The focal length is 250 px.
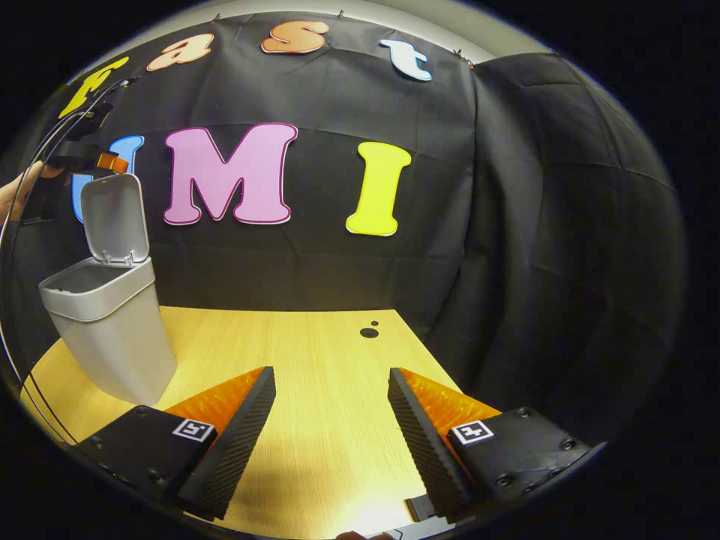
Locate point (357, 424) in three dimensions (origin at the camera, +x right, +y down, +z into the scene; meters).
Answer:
(0.008, 0.320, 0.355)

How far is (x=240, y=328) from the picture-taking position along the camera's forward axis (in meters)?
0.585

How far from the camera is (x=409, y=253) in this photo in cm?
74.0

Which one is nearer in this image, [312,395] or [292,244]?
[312,395]

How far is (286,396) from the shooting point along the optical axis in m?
0.394

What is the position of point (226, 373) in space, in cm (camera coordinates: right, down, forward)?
(-28.2, 25.5, 41.2)

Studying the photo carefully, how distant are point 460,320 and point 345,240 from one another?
0.537 meters

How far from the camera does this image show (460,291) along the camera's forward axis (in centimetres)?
81.6

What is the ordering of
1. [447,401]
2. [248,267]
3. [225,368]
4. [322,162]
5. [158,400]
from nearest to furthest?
[447,401]
[158,400]
[225,368]
[322,162]
[248,267]

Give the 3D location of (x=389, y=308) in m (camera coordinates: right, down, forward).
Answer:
(0.107, 0.153, 0.830)

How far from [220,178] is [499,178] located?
2.623 feet

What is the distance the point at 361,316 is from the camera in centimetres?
76.3

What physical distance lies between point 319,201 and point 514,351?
0.768m

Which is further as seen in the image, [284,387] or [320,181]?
[320,181]

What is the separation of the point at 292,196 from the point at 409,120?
438mm

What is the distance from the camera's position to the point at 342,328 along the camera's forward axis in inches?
26.84

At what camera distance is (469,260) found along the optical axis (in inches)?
30.60

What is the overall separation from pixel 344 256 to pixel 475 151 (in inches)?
24.65

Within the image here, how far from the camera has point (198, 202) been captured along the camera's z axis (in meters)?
0.464

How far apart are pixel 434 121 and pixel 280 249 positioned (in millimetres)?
652

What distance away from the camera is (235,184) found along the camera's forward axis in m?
0.479

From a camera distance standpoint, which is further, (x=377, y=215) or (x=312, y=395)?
(x=377, y=215)

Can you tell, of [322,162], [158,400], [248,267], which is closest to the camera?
[158,400]
